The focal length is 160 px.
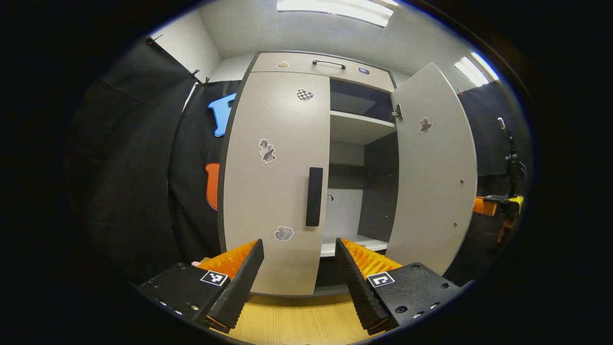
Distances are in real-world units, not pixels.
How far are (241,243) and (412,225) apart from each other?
444 millimetres

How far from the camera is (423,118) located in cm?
28.4

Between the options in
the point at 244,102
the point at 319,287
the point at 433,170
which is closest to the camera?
the point at 433,170

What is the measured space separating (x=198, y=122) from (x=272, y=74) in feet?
2.00

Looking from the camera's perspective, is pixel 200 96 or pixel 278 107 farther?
pixel 200 96

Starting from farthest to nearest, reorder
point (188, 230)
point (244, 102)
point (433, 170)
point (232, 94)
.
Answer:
point (232, 94)
point (188, 230)
point (244, 102)
point (433, 170)

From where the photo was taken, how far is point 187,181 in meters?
0.63

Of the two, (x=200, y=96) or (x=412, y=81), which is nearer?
(x=412, y=81)

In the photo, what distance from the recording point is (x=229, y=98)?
2.413 ft

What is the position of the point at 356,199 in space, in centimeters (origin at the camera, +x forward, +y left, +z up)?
(65.5, -23.0, -12.5)

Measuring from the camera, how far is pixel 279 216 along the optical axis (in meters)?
0.33

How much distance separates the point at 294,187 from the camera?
0.34 metres

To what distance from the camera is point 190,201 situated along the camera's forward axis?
0.62 metres

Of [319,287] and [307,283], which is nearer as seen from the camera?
[307,283]

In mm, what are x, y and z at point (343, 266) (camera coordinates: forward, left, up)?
(106, -32, -88)

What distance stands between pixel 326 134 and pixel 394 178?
0.28 m

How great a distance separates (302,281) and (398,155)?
509 millimetres

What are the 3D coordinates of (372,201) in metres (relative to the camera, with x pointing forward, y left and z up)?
(0.568, -0.270, -0.119)

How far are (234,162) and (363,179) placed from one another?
0.54 m

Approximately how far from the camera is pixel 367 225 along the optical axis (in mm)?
584

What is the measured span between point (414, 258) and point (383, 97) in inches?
23.44

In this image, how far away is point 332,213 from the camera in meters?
0.64

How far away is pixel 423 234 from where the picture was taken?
272mm
